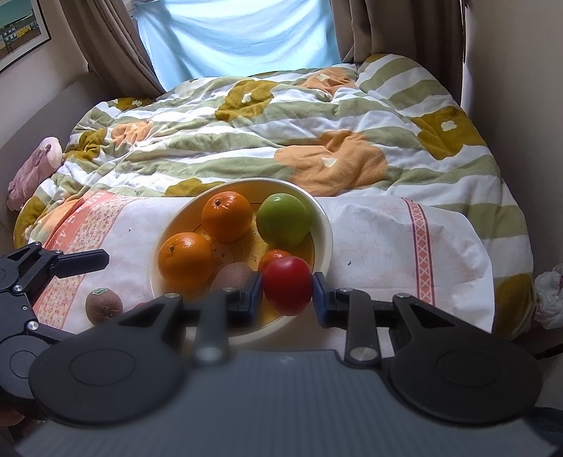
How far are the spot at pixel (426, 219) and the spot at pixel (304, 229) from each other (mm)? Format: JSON {"result_mm": 138}
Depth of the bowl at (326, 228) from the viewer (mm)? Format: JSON {"result_mm": 248}
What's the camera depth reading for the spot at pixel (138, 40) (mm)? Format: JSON {"result_mm": 1140}
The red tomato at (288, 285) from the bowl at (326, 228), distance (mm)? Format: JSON {"result_mm": 127}
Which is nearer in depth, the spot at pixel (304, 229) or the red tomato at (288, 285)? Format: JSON {"result": "red tomato at (288, 285)"}
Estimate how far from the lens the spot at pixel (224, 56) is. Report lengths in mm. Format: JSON {"result_mm": 1299}
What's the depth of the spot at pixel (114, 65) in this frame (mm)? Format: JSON {"result_mm": 1190}
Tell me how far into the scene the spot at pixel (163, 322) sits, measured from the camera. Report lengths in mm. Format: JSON {"result_mm": 69}
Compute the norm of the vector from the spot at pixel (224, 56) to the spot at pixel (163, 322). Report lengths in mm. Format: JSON {"result_mm": 1597}
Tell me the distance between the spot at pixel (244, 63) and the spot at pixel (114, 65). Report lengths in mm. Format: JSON {"result_mm": 852}
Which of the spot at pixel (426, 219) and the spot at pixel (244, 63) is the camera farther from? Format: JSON {"result": "spot at pixel (244, 63)"}
